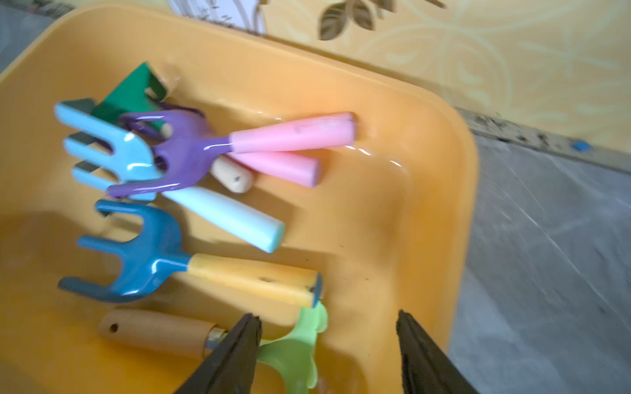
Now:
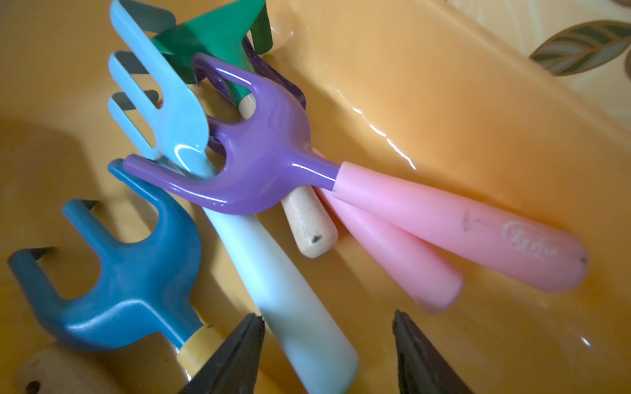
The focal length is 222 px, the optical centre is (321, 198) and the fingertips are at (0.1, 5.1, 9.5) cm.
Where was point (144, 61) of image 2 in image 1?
[92, 133]
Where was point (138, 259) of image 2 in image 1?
[143, 241]
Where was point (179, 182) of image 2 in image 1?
[146, 185]
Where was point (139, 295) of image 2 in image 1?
[154, 257]
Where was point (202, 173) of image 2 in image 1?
[156, 177]
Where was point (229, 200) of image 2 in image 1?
[179, 181]
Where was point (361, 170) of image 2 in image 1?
[238, 130]
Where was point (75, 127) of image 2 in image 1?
[51, 205]
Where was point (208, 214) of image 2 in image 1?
[170, 195]
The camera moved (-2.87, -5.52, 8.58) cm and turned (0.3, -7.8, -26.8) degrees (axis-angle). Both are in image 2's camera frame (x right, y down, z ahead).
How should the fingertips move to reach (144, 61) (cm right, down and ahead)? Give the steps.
In image 1: (92, 133)
Lens distortion: small
Corrected for the turn = (92, 133) rotated by (-0.3, 7.8, 26.8) degrees = (192, 61)
Parallax in x = 192 - 144 = 48 px
Pixels from centre = 192 - 321 = -129 px
Depth = (focal length × move right - pixels from centre × move ahead) / parallax = (222 × (-2.87) - (-129) × 8.58) / 48 = (-637.14 - (-1106.82)) / 48 = 469.68 / 48 = 9.8 cm
Right of the camera ≈ -7.9 cm
Down from the camera ≈ -5.7 cm
From the fingertips = (right, down, depth) - fingertips = (-7.9, -5.7, 9.8) - (0.1, 5.1, 9.5) = (-8.0, -10.8, 0.3) cm
If I closed now, would that point be between the fingertips? no
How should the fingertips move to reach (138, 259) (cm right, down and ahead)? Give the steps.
In image 1: (143, 241)
Lens distortion: small
Corrected for the turn = (143, 241) rotated by (-0.3, 7.8, 26.8) degrees = (187, 168)
Parallax in y = 168 - 259 = -91 px
Pixels from centre = 168 - 198 = -30 px
Depth = (focal length × move down - pixels from centre × move ahead) / parallax = (222 × (-5.52) - (-30) × 8.58) / (-91) = (-1225.44 - (-257.4)) / (-91) = -968.04 / (-91) = 10.6 cm
Right of the camera ≈ -8.8 cm
Down from the camera ≈ 2.8 cm
From the fingertips = (right, down, depth) - fingertips = (-8.8, 2.8, 10.6) - (0.1, 5.1, 9.5) = (-8.9, -2.3, 1.1) cm
If I closed now, would that point be between the fingertips? no
